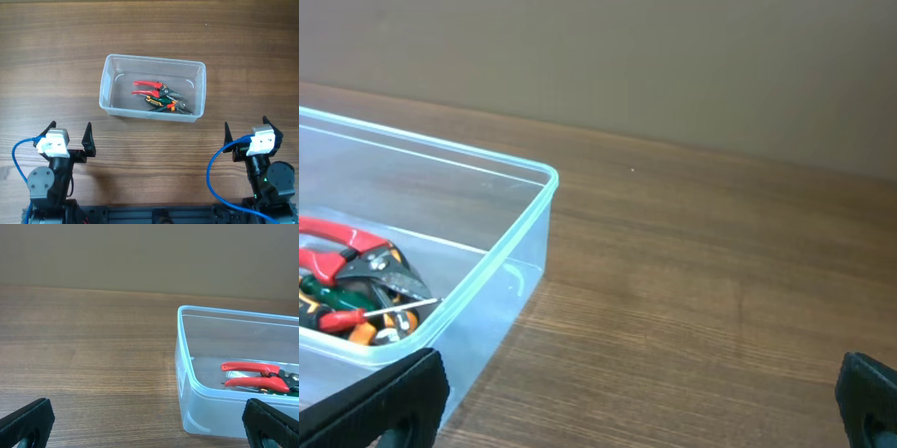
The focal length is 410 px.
Seen from the wrist camera, the red pliers located at (325, 266) is offset from the fingertips by 8.9 inches to the left.
The approach-axis offset between the TCP and the red pliers located at (325, 266) is 6.8 inches.
